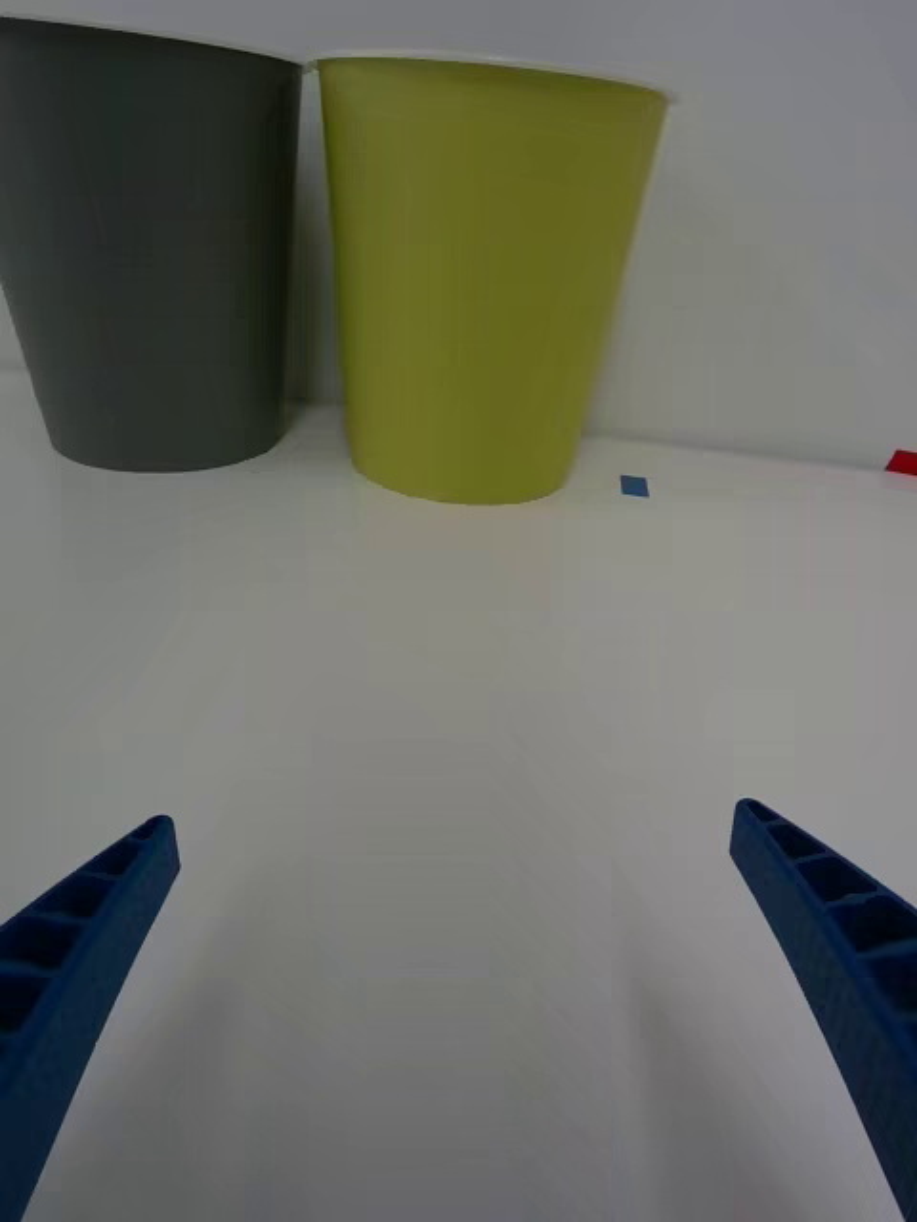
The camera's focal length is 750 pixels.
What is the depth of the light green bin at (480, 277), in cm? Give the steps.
Actual size ~ 22.7 cm
Edge pixels: (458, 503), (494, 65)
Apparent size = sqrt((494 - 458)**2 + (503 - 65)**2) = 439 px
Distance from the camera = focal length * actual size / apparent size = 750 * 22.7 / 439 = 38.8 cm
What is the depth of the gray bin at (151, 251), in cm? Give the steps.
Actual size ~ 22.8 cm
Edge pixels: (130, 469), (152, 36)
Apparent size = sqrt((152 - 130)**2 + (469 - 36)**2) = 434 px
Distance from the camera = focal length * actual size / apparent size = 750 * 22.8 / 434 = 39.4 cm
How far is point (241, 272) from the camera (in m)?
0.436
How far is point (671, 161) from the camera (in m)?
0.516
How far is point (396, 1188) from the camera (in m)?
0.160
